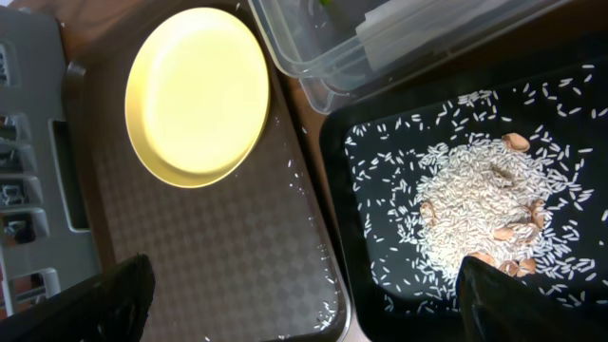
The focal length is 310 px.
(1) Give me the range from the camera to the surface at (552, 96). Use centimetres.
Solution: 21.5 centimetres.
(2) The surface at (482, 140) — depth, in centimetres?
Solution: 23.3 centimetres.
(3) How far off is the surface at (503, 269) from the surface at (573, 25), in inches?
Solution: 7.0 inches.
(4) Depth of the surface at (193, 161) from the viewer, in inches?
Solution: 13.1 inches.
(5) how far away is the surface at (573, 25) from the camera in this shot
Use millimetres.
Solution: 212 millimetres.
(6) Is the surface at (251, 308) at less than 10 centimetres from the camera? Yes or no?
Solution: No.
